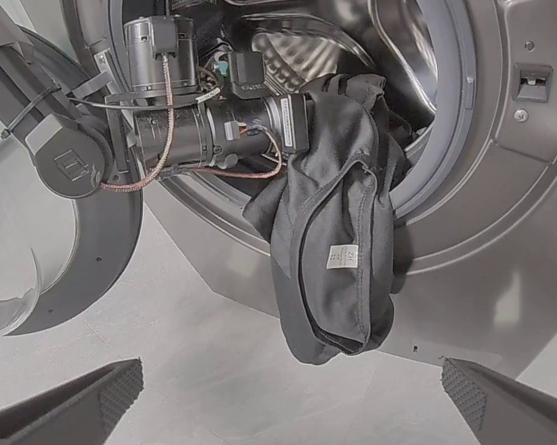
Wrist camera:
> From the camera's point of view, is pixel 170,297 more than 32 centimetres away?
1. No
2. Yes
2
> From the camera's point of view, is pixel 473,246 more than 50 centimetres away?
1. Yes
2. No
2
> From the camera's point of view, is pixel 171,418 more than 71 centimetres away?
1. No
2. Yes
1
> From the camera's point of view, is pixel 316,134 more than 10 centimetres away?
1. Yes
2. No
1
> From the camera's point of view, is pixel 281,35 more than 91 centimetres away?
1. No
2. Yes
1
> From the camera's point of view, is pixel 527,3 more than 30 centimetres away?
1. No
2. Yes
1
